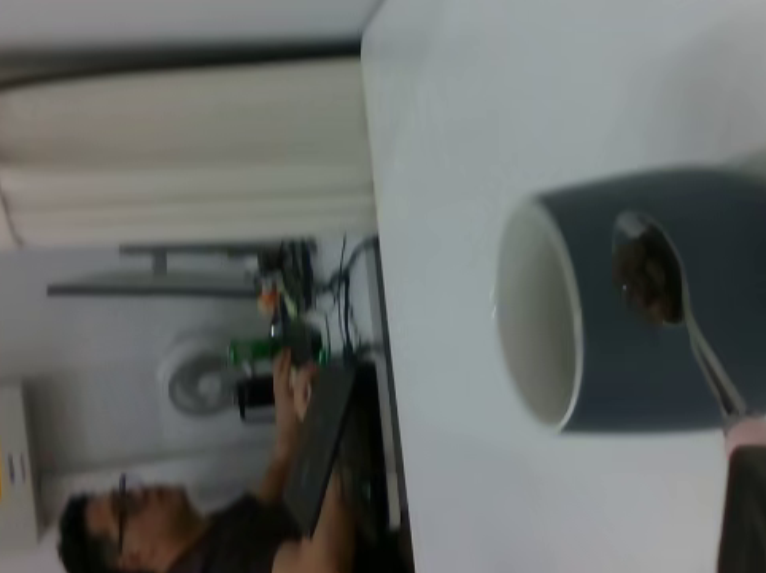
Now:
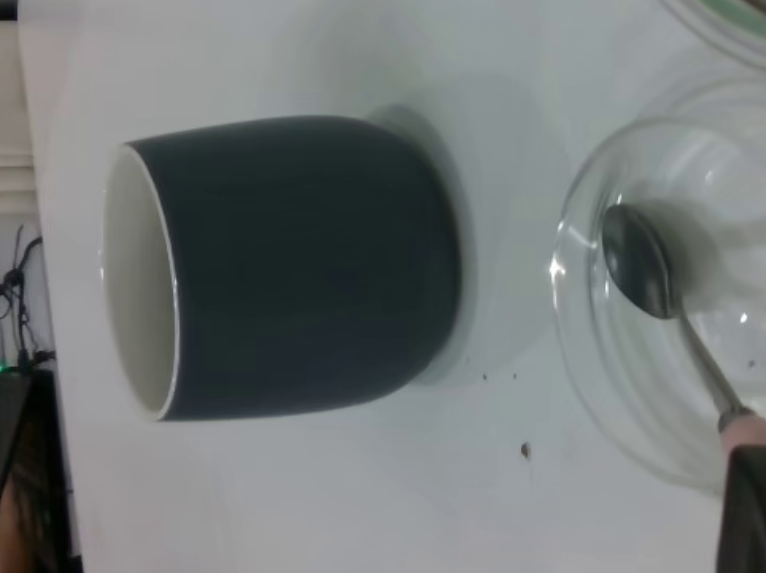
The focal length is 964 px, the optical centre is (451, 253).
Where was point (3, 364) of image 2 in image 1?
[329, 351]
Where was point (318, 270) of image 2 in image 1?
[698, 308]
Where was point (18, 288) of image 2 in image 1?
[343, 287]
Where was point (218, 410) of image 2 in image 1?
[606, 426]
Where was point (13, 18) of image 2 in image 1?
[358, 54]
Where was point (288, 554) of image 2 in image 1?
[629, 553]
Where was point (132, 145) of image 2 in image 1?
[535, 198]
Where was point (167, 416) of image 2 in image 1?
[564, 430]
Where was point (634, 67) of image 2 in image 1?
out of view
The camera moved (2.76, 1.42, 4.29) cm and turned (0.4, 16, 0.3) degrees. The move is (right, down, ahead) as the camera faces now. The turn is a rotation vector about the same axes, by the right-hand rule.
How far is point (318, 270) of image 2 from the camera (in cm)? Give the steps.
Match in image 1: (698, 308)
Lens distortion: small
Corrected for the turn = (698, 308) rotated by (-0.4, -16, -0.3) degrees = (424, 312)
Parallax in x = 424 - 318 = 106 px
Pixels from centre = 424 - 451 = -27 px
Depth = (focal length * move right - pixels from centre * move ahead) / parallax = (964 * 2.76 - (-27) * 4.29) / 106 = (2660.64 - (-115.83)) / 106 = 2776.47 / 106 = 26.2 cm
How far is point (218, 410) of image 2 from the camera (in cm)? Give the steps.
Match in image 1: (606, 426)
Lens distortion: small
Corrected for the turn = (606, 426) rotated by (-0.4, -16, -0.3) degrees = (336, 432)
Parallax in x = 336 - 218 = 118 px
Pixels from centre = 336 - 451 = -115 px
Depth = (focal length * move right - pixels from centre * move ahead) / parallax = (964 * 2.76 - (-115) * 4.29) / 118 = (2660.64 - (-493.35)) / 118 = 3153.99 / 118 = 26.7 cm
